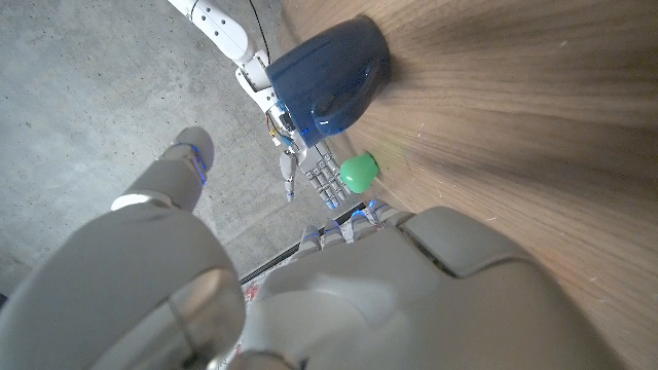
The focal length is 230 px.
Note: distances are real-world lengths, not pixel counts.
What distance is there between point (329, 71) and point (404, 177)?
0.687 ft

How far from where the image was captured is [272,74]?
0.20m

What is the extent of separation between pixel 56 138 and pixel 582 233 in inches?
53.56

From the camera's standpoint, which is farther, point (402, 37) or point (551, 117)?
point (402, 37)

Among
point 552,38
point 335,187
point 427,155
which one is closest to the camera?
point 552,38

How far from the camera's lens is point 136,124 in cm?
88.9

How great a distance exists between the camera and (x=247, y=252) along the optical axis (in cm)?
120.3

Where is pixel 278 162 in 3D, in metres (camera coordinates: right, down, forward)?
(-0.212, -0.116, 1.069)

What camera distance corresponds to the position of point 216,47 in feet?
2.81

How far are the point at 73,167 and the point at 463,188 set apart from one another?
1.30 metres

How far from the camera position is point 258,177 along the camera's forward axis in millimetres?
1073

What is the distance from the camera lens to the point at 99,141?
88.4 cm

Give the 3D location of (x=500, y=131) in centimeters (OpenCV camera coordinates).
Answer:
(10.8, -3.3, 14.1)

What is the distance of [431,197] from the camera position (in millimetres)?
298

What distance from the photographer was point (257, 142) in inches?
40.00

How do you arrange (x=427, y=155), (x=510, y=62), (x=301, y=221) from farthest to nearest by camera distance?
(x=301, y=221) → (x=427, y=155) → (x=510, y=62)

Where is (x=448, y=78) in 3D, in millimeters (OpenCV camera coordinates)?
(87, -71, 159)

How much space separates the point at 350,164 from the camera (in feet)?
1.53

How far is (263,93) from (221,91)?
1.732 ft

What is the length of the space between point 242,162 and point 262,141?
0.13m

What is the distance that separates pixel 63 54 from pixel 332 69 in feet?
3.62

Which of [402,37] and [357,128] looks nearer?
[402,37]

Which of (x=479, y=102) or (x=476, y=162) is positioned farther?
(x=476, y=162)
